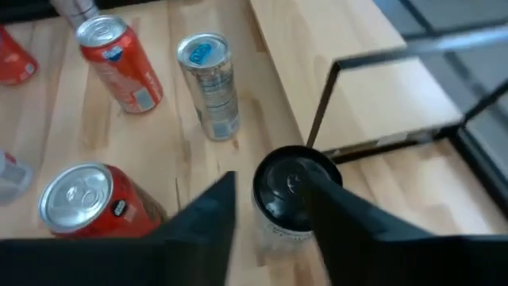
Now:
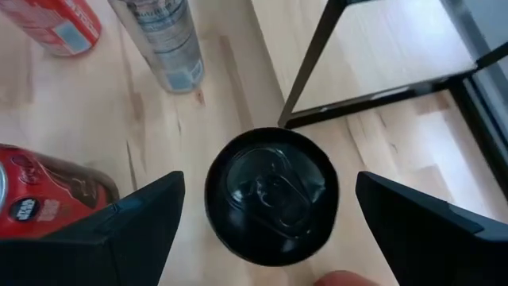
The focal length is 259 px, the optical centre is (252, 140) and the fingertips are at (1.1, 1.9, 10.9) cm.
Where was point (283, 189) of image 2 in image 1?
[303, 184]
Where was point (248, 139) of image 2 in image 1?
[280, 154]
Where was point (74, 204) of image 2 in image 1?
[143, 214]
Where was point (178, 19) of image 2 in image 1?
[226, 85]
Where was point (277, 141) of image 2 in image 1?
[301, 156]
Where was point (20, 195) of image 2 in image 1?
[118, 198]
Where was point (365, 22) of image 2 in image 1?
[365, 84]
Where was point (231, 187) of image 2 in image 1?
[270, 182]
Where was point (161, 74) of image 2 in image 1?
[208, 123]
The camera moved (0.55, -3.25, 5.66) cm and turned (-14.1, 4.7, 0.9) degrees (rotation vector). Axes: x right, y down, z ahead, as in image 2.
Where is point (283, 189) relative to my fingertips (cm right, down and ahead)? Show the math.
Match in image 1: (303, 184)
Lens distortion: small
Without the rotation = (303, 184) rotated by (14.1, -4.7, -0.9) degrees = (281, 119)
Disparity in y = 119 - 189 = -70 px
Pixels from centre = 119 - 140 = -21 px
Depth = (focal length × move down - pixels from centre × move ahead) / disparity = (259 × (-3.25) - (-21) × 5.66) / (-70) = (-841.75 - (-118.86)) / (-70) = -722.89 / (-70) = 10.3 cm
Right of the camera = (x - centre x) × depth / focal length = (283 - 252) × 10.3 / 259 = 1.2 cm
Down from the camera = (y - centre y) × depth / focal length = (189 - 140) × 10.3 / 259 = 1.9 cm
Offset = (right, down, depth) - fingertips = (1.2, 1.9, 10.3) - (1.1, 1.9, 10.9) = (0.1, 0.0, -0.6) cm
Between the fingers? yes
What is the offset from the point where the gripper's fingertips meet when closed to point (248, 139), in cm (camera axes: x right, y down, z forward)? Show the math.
Match in image 1: (280, 154)
Lens distortion: small
Without the rotation = (280, 154) rotated by (14.1, -4.7, -0.9) degrees = (259, 89)
Disparity in y = 89 - 139 = -50 px
Pixels from centre = 89 - 140 = -51 px
Depth = (focal length × move down - pixels from centre × move ahead) / disparity = (259 × (-3.25) - (-51) × 5.66) / (-50) = (-841.75 - (-288.66)) / (-50) = -553.09 / (-50) = 11.1 cm
Right of the camera = (x - centre x) × depth / focal length = (248 - 252) × 11.1 / 259 = -0.2 cm
Down from the camera = (y - centre y) × depth / focal length = (139 - 140) × 11.1 / 259 = 0.0 cm
Offset = (right, down, depth) - fingertips = (-0.2, 0.0, 11.1) - (1.1, 1.9, 10.9) = (-1.3, -1.9, 0.2) cm
Between the fingers? maybe
